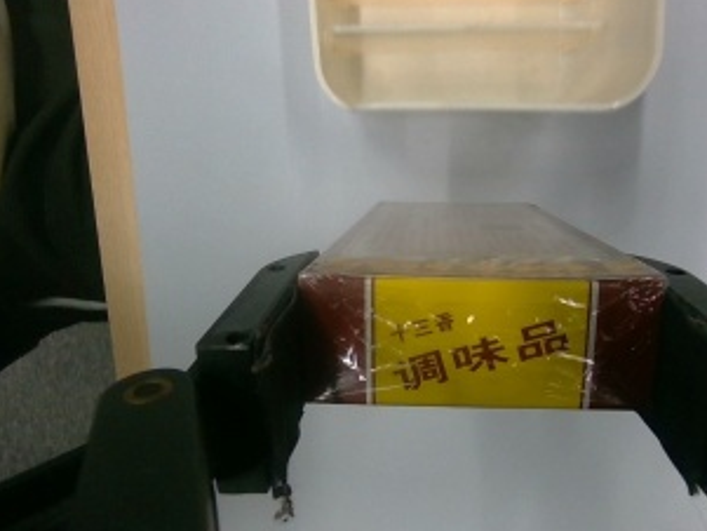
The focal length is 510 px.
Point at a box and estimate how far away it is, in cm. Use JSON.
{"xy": [477, 308], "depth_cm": 7.1}
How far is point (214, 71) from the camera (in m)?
0.28
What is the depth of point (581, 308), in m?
0.07
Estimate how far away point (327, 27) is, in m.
0.24
